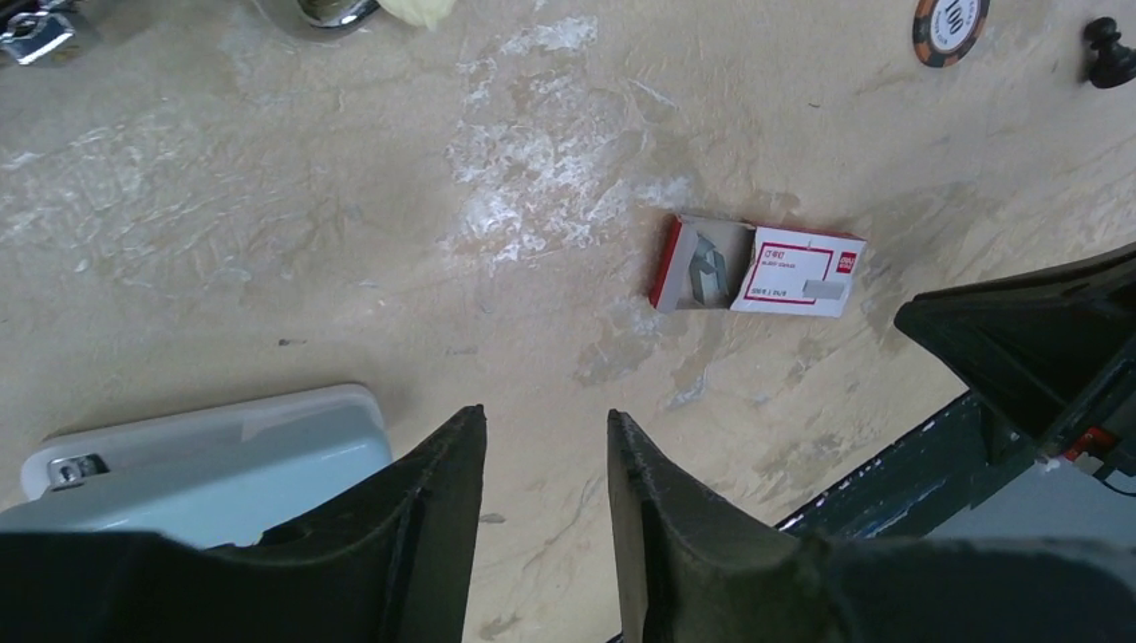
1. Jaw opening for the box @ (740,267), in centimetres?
Roughly 3.9cm
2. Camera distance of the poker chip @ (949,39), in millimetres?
Roughly 246mm
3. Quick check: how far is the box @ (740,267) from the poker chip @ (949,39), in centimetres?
Roughly 13.4cm
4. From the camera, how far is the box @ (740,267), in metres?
Roughly 0.247m
